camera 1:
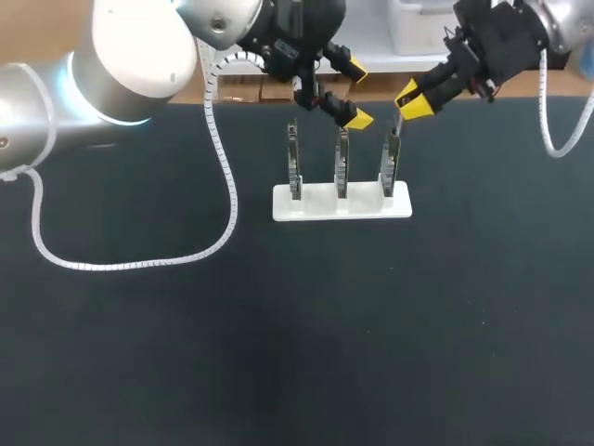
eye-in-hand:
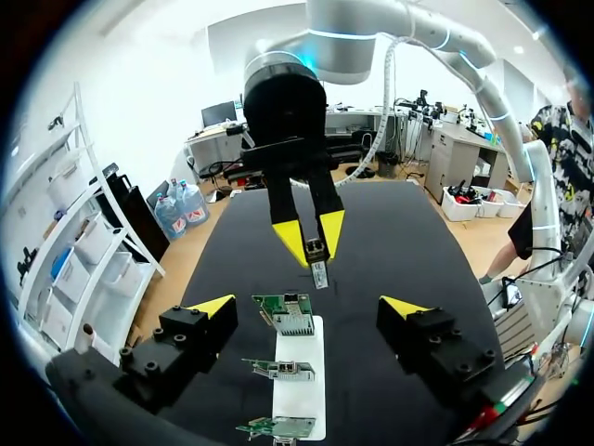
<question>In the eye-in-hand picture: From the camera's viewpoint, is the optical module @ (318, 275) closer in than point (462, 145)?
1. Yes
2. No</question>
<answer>1.</answer>
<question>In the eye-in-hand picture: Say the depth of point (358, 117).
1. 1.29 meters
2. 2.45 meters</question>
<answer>2.</answer>
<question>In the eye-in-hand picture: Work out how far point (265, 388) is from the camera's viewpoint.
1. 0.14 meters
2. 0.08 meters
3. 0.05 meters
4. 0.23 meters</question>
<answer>4.</answer>
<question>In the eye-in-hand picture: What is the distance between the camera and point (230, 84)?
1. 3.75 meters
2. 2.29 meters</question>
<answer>2.</answer>
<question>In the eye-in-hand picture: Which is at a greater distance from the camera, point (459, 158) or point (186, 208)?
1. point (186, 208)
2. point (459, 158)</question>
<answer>1.</answer>
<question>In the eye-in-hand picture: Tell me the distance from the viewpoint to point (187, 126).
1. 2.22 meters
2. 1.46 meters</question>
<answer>1.</answer>
